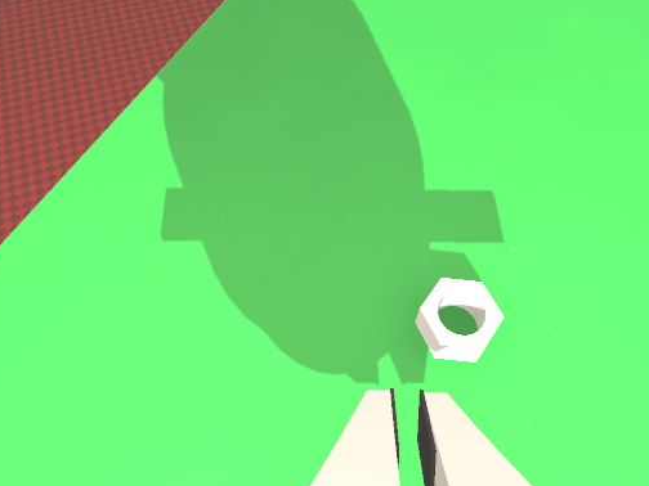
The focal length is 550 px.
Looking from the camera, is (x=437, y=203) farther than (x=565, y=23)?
No

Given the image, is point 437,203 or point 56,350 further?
point 437,203

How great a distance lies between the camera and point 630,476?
13.3cm

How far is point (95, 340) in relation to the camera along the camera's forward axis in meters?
0.153

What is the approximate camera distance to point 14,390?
14.7 cm

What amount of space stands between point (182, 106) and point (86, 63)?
117.2cm

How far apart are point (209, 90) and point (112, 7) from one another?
1306 mm

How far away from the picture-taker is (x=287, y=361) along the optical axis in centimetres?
14.9

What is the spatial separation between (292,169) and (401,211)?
0.039 metres

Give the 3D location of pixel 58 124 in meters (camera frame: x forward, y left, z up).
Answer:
(1.127, 0.532, 0.240)

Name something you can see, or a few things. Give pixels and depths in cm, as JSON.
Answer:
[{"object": "nut", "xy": [468, 301], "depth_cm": 15.2}]

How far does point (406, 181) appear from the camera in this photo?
0.587 feet

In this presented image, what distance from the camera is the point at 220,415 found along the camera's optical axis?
0.467ft

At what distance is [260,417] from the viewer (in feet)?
0.466

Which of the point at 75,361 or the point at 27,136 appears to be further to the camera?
the point at 27,136

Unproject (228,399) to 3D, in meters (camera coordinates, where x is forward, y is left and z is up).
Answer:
(0.145, 0.024, -0.040)

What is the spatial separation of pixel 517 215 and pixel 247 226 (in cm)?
8.5

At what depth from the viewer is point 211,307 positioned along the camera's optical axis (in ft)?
0.517
